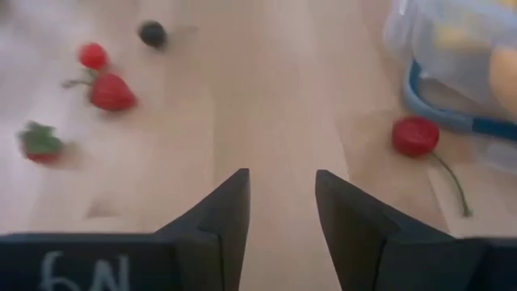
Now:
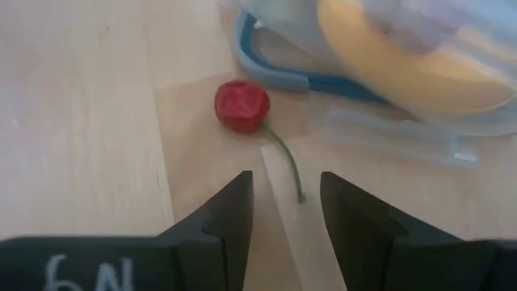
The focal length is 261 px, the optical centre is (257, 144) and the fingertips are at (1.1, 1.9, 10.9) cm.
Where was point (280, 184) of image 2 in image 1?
[446, 201]
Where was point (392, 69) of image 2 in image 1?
out of view
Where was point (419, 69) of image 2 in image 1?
out of view
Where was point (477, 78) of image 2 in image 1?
out of view
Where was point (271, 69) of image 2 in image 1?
[438, 110]
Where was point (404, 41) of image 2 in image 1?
out of view
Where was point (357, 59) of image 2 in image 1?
out of view
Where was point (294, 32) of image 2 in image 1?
[460, 83]
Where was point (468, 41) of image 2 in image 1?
out of view
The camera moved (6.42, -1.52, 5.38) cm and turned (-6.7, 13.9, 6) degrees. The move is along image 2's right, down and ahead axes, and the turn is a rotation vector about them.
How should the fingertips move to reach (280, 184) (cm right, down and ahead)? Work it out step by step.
In image 1: (446, 201)
Lens distortion: small
Corrected for the turn = (446, 201) rotated by (6.7, -13.9, -6) degrees = (363, 150)
Shift in x = 363 − 280 = 83 px
Pixels from centre = 363 − 257 = 106 px
Depth = (focal length × move right − pixels from centre × move ahead) ÷ shift = (261 × 6.42 − 106 × 5.38) ÷ 83 = (1675.62 − 570.28) ÷ 83 = 1105.34 ÷ 83 = 13.3 cm
Right of the camera = (x − centre x) × depth ÷ focal length = (280 − 257) × 13.3 ÷ 261 = 1.2 cm
Down from the camera = (y − centre y) × depth ÷ focal length = (184 − 144) × 13.3 ÷ 261 = 2.0 cm
Offset = (right, down, depth) − fingertips = (1.2, 2.0, 13.3) − (1.1, 1.9, 10.9) = (0.1, 0.1, 2.4) cm
Between the fingers? no
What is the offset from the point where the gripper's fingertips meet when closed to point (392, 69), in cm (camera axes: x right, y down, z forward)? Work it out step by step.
In image 1: out of view, so can't triangulate
Depth by eye ≈ 10.8 cm
Right of the camera = (x − centre x) × depth ÷ focal length = (392 − 257) × 10.8 ÷ 261 = 5.6 cm
Down from the camera = (y − centre y) × depth ÷ focal length = (69 − 144) × 10.8 ÷ 261 = -3.1 cm
Offset = (right, down, depth) − fingertips = (5.6, -3.1, 10.8) − (1.1, 1.9, 10.9) = (4.5, -5.0, -0.1) cm
Between the fingers? no
